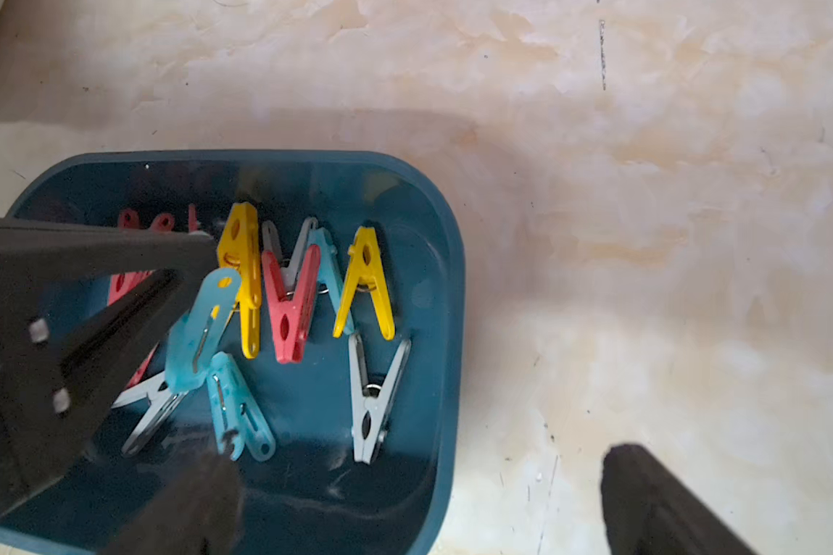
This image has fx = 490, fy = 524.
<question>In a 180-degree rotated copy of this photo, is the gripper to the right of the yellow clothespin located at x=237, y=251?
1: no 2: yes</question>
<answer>1</answer>
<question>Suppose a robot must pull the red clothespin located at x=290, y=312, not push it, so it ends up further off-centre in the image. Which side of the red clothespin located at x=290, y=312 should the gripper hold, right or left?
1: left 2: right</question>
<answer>1</answer>
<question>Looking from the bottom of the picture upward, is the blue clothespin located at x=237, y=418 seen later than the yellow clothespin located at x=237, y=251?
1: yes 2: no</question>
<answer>2</answer>
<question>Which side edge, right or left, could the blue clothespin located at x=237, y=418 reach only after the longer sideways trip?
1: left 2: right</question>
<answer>2</answer>
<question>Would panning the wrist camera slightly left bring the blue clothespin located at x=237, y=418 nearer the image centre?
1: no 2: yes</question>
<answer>2</answer>
